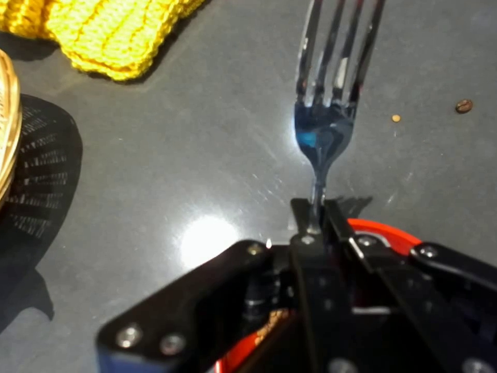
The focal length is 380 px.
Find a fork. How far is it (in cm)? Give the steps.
Pixel: (323, 118)
Edges: (295, 103), (354, 118)
Apparent size = √((354 - 295)² + (118 - 103)²) = 61 px
Physical size ≈ 2.4 cm
Depth = focal length · physical size / apparent size = 380 · 2.4 / 61 = 15.0 cm
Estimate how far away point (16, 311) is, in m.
0.258
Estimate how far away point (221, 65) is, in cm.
30.4
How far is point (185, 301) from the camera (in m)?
0.095
